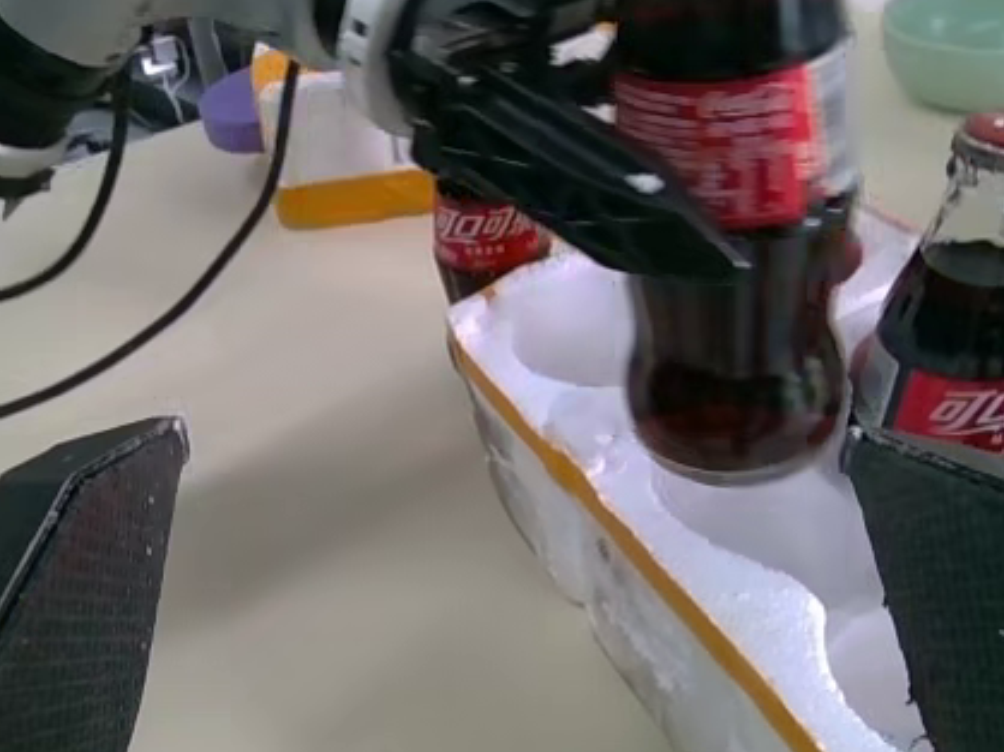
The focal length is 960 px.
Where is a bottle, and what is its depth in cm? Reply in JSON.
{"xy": [733, 18], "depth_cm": 19.4}
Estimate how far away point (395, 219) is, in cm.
63.0
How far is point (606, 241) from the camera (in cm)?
21.8
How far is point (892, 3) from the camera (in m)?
0.673
